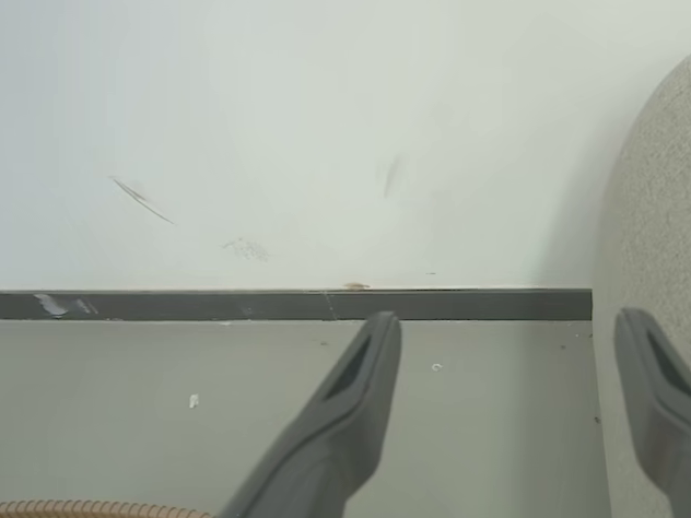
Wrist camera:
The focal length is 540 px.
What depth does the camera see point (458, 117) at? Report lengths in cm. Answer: 42
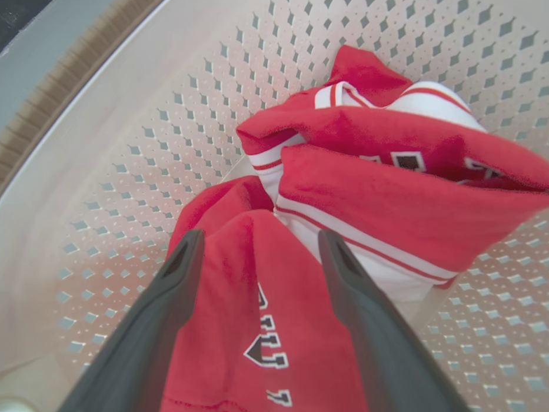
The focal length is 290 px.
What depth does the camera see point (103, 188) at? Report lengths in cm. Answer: 17
